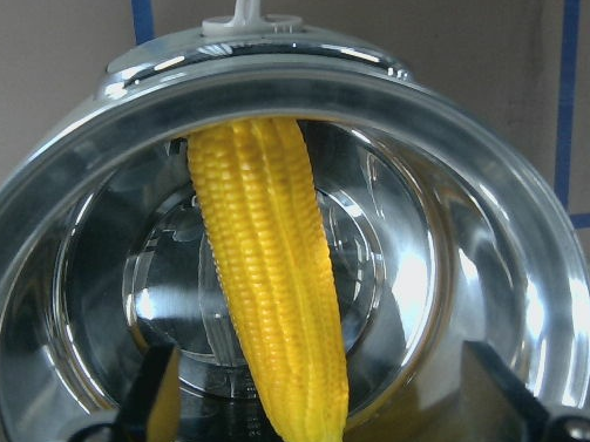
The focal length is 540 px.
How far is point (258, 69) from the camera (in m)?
0.166
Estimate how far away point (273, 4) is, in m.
0.291
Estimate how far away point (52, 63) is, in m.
0.283
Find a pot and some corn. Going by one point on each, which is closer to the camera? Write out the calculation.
Pot: pixel (87, 258), depth ≈ 24.9 cm
Corn: pixel (251, 174), depth ≈ 21.1 cm
Compare the depths: 21.1 < 24.9
Closer: corn
